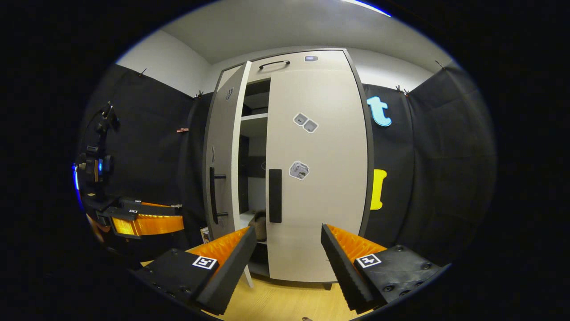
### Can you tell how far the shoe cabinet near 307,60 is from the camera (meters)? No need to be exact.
The shoe cabinet near 307,60 sits about 0.38 meters away.

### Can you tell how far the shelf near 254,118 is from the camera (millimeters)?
It's roughly 461 millimeters from the lens.

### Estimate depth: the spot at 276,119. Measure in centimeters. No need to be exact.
Estimated at 31 centimeters.

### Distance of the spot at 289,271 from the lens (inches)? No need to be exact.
Around 12 inches.

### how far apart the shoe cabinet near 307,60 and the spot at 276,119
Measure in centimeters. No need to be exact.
It's about 34 centimeters.

